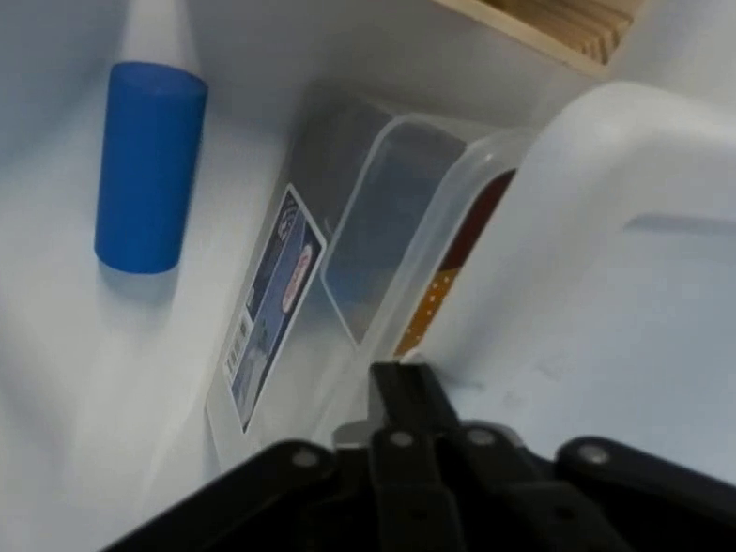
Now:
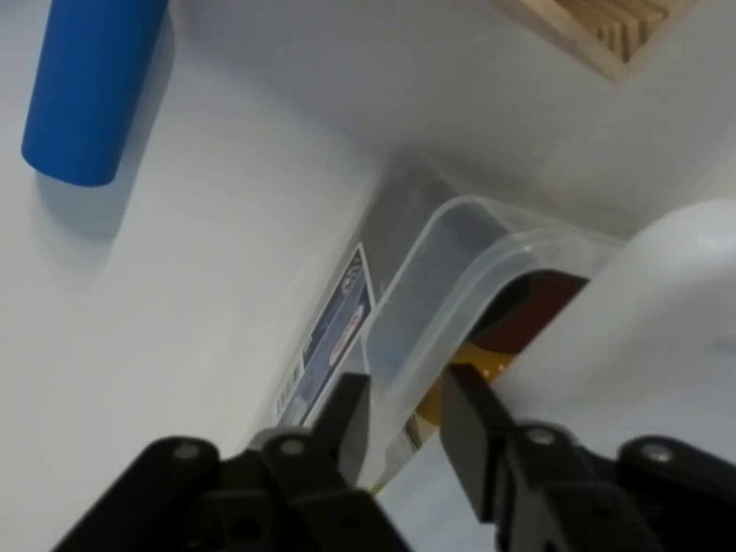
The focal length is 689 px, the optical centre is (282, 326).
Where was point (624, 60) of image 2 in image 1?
[603, 62]
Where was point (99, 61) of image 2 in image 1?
[160, 166]
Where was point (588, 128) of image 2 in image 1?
[550, 94]
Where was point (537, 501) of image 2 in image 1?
on the gripper
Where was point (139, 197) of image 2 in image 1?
[189, 258]
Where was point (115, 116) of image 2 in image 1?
[177, 206]
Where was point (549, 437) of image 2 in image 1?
on the gripper
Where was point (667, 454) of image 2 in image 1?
on the gripper
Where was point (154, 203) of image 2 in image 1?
[202, 259]
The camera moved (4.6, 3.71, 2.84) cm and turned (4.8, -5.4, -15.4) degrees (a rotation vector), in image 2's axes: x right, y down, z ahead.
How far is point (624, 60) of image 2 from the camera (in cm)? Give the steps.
Same point in image 1: (603, 62)
Lens distortion: small
Corrected for the turn = (603, 62) rotated by (-4.8, 5.4, 15.4) degrees = (731, 219)
Parallax in y = 219 - 60 = 159 px
Pixels from centre = 219 - 326 = -107 px
Depth = (focal length × move down - pixels from centre × move ahead) / parallax = (689 × 3.71 - (-107) × 2.84) / 159 = (2556.19 - (-303.88)) / 159 = 2860.07 / 159 = 18.0 cm
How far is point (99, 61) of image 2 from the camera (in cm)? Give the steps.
Same point in image 1: (160, 166)
Lens distortion: small
Corrected for the turn = (160, 166) rotated by (-4.8, 5.4, 15.4) degrees = (265, 209)
Parallax in x = 265 - 99 = 166 px
Pixels from centre = 265 - 282 = -17 px
Depth = (focal length × move right - pixels from centre × move ahead) / parallax = (689 × 4.6 - (-17) × 2.84) / 166 = (3169.4 - (-48.28)) / 166 = 3217.68 / 166 = 19.4 cm
